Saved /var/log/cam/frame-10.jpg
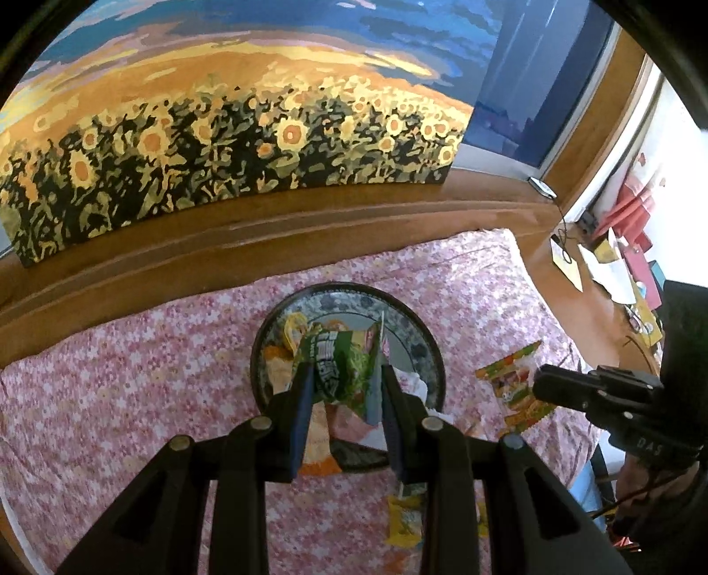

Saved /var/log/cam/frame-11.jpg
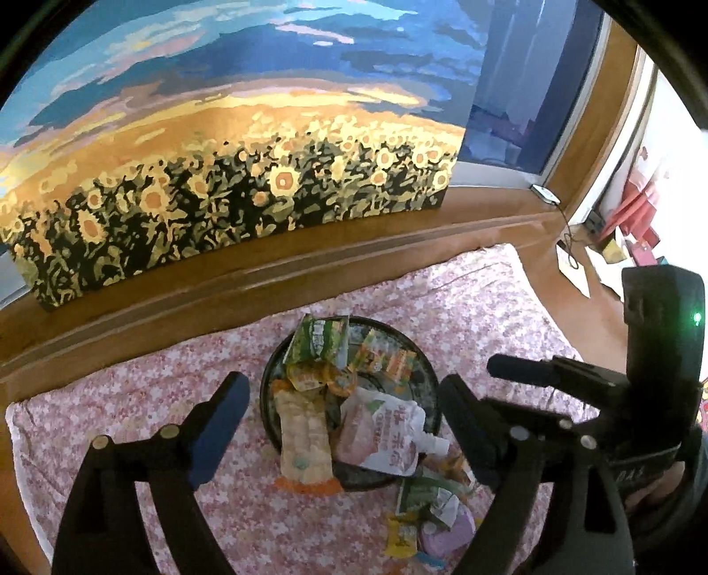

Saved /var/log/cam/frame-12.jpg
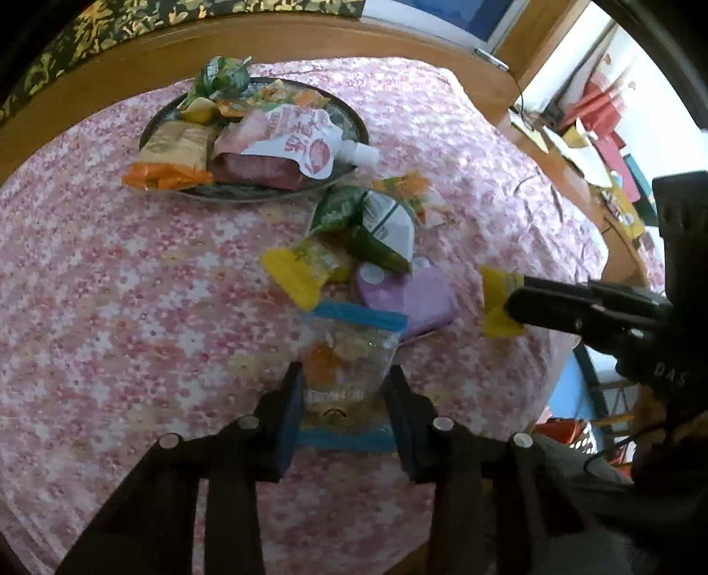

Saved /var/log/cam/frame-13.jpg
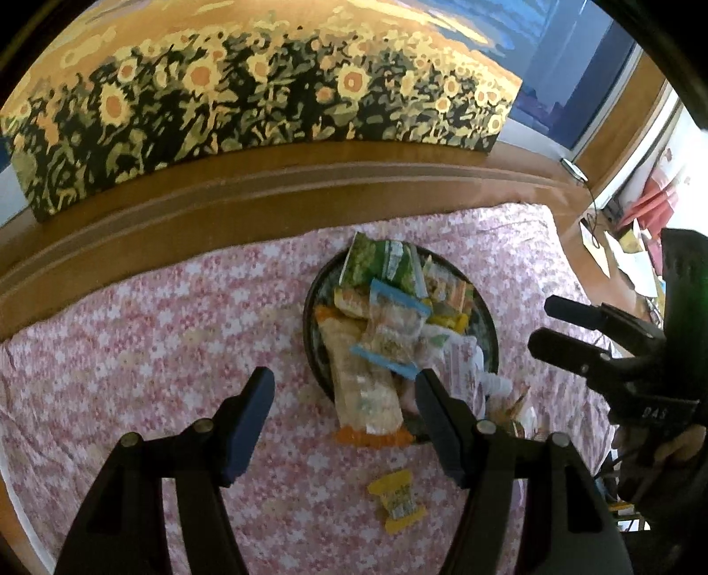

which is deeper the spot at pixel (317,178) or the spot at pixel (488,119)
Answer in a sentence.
That's the spot at pixel (488,119).
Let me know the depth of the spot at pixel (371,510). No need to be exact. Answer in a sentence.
That's 15 centimeters.
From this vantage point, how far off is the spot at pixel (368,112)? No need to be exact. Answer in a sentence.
The depth is 18 centimeters.
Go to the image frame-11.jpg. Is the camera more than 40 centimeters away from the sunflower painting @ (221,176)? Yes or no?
No.
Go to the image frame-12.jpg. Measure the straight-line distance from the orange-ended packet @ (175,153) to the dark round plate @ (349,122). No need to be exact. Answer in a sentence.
It comes to 15 centimeters.
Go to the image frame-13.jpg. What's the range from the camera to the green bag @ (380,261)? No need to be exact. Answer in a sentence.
It's roughly 20 centimeters from the lens.
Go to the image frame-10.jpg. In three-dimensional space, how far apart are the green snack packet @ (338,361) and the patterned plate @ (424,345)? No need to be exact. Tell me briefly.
Approximately 17 centimeters.
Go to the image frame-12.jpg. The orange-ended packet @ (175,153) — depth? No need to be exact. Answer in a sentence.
I'd say 11 centimeters.
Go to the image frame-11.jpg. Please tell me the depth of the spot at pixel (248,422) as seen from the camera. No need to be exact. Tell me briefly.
Around 22 centimeters.
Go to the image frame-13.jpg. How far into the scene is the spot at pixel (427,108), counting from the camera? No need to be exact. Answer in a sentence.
It's roughly 20 centimeters from the lens.
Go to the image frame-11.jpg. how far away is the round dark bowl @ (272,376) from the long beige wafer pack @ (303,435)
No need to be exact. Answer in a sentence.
It comes to 7 centimeters.
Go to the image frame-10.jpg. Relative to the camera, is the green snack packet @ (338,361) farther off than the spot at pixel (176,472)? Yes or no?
Yes.
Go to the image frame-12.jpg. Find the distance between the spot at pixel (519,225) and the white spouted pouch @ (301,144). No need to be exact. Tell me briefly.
Around 21 centimeters.
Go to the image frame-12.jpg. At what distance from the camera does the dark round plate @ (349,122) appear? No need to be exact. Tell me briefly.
19 centimeters from the camera.
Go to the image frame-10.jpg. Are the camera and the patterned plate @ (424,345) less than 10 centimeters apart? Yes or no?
No.
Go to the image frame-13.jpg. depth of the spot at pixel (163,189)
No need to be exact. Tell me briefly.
Somewhere near 14 centimeters.
